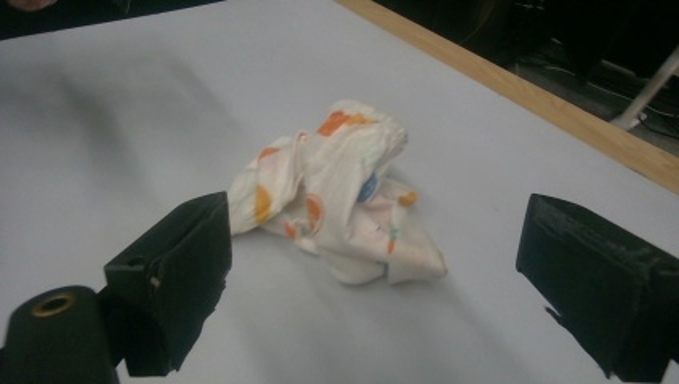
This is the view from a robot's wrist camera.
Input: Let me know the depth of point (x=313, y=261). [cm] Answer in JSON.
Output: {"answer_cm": 23.8}
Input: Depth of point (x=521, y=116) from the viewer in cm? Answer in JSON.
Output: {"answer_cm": 37.3}
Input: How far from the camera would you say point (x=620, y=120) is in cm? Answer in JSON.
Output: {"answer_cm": 151.9}
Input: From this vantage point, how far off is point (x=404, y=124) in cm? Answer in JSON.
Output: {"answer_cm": 34.7}
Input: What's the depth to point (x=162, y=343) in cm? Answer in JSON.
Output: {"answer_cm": 6.4}
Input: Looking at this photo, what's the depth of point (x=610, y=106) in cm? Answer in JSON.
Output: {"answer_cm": 167.1}
